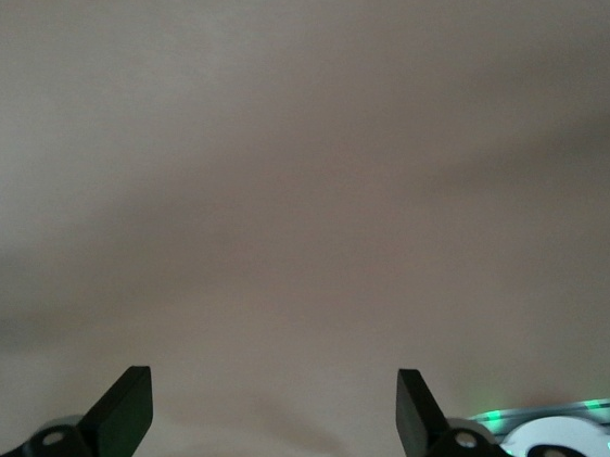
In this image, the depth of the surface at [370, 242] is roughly 53.8 cm.
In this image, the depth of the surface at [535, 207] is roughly 48.0 cm.
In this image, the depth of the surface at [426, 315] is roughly 57.0 cm.
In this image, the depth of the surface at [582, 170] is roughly 45.3 cm.
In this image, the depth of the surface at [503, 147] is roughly 45.7 cm.
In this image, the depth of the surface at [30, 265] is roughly 66.7 cm.
